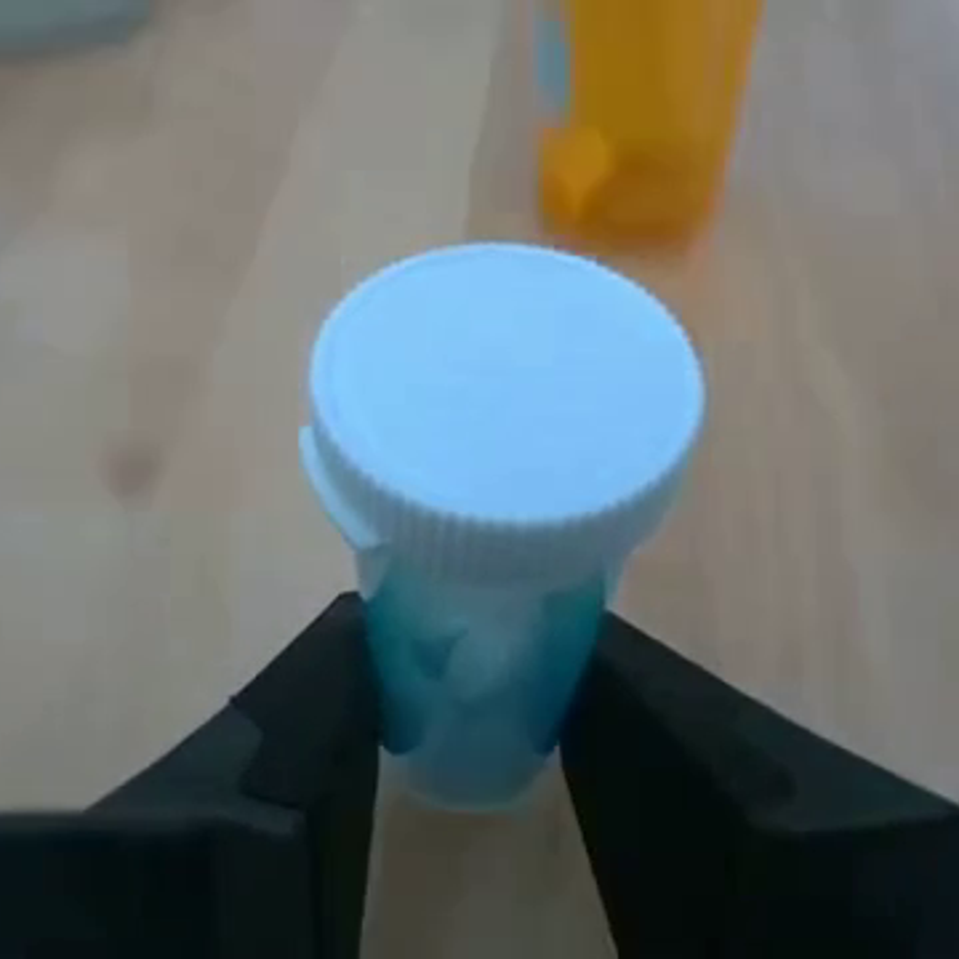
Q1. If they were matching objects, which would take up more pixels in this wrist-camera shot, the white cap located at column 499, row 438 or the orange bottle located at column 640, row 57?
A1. the white cap

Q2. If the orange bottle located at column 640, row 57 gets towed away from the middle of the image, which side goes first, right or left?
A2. right

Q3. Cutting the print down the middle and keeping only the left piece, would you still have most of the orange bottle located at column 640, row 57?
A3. no

